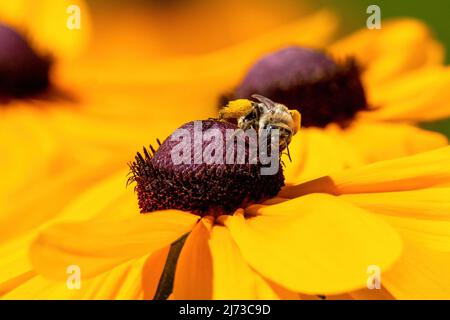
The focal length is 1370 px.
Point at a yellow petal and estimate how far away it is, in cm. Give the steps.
Position in the image: (315, 243)
Endpoints: (233, 237), (399, 251)
Apparent size = sqrt((399 - 233)^2 + (251 - 237)^2) = 167 px
Actual size ≈ 1.9 cm
Distance = focal length * actual size / apparent size = 1370 * 1.9 / 167 = 15.6 cm
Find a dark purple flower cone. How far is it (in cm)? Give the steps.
Position in the image: (200, 180)
Endpoints: (132, 176), (282, 184)
Apparent size = sqrt((282 - 132)^2 + (184 - 176)^2) = 150 px
Actual size ≈ 1.9 cm
Distance = focal length * actual size / apparent size = 1370 * 1.9 / 150 = 17.4 cm
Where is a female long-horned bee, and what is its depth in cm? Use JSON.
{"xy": [263, 118], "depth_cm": 17.3}
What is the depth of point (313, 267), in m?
0.15
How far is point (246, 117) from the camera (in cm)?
17.4
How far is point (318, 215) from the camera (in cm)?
16.3
